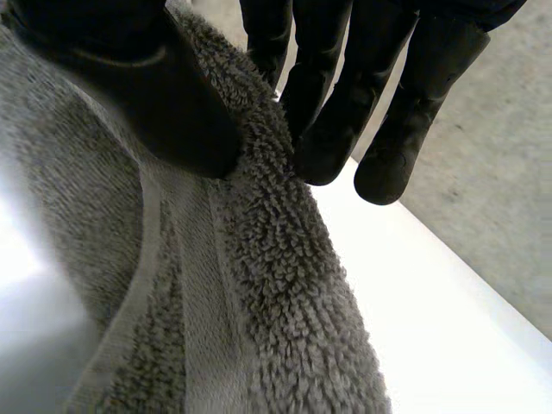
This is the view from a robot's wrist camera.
Measured from the camera, pixel <398, 207> is 60.9 centimeters away.
The photo places pixel <496, 59> at a depth of 55.2 centimeters.
The distance from pixel <435, 197> to pixel <398, 207> is 7.7 centimeters.
distance from pixel <501, 301> to pixel <428, 228> is roughly 16.3 centimeters
